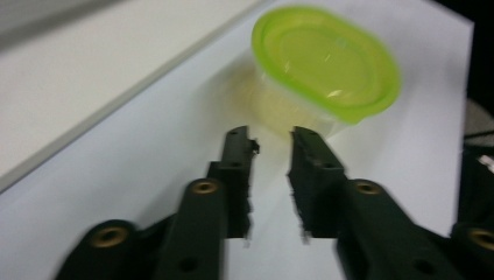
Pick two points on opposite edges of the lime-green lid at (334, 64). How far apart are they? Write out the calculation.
Real span ≈ 10.1 cm
Edges: (260, 18), (393, 101)
Apparent span = √((393 − 260)² + (101 − 18)²) = 157 px
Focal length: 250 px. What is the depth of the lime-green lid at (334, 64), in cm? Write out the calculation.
Depth = focal length × real span / apparent span = 250 × 10.1 / 157 = 16.1 cm
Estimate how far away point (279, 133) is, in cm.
20.2
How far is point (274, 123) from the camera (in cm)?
20.6
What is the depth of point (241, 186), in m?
0.08
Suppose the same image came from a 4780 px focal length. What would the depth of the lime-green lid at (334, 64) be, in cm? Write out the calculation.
Depth = focal length × real span / apparent span = 4780 × 10.1 / 157 = 307.5 cm
